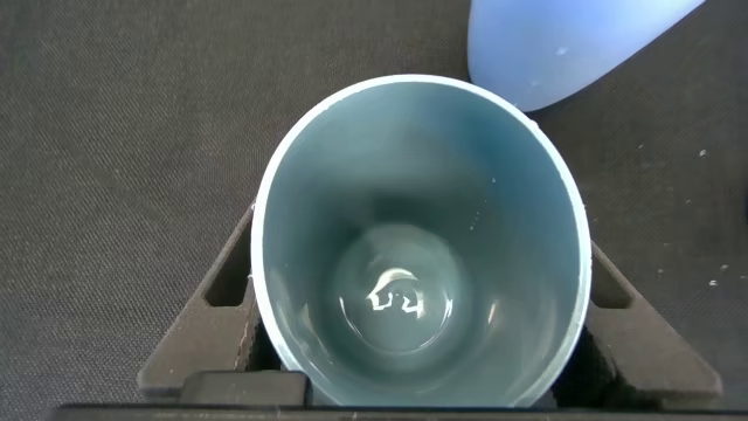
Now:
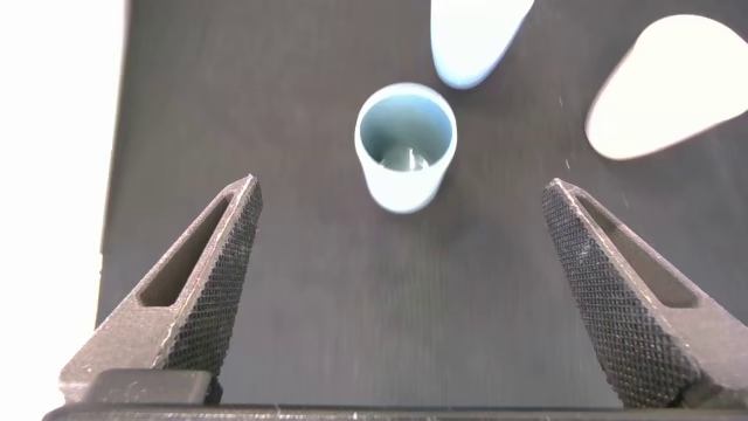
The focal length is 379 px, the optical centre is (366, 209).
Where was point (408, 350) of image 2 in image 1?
out of view
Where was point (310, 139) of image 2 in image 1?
[220, 192]
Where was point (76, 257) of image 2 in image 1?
out of view
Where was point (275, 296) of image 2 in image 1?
out of view
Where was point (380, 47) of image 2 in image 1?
[366, 15]
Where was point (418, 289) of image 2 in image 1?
out of view
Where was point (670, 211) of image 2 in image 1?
out of view
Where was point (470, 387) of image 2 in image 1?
out of view
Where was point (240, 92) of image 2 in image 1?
[96, 87]
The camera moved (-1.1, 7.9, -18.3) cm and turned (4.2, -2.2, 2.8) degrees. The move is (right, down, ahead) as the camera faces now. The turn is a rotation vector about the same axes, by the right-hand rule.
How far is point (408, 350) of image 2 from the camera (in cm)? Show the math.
In image 1: out of view, so can't triangulate
Depth by eye: about 31.7 cm
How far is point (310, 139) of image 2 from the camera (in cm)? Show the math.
In image 1: (220, 192)
Lens distortion: small
Without the rotation = (220, 192) rotated by (-4.2, 2.2, -2.8) degrees = (236, 227)
Shift in y = 227 - 139 = 88 px
Pixels from centre = 227 - 209 = 18 px
Depth = (focal length * move down - pixels from centre * move ahead) / shift = (379 * 7.9 - 18 * (-18.3)) / 88 = (2994.1 - (-329.4)) / 88 = 3323.5 / 88 = 37.8 cm
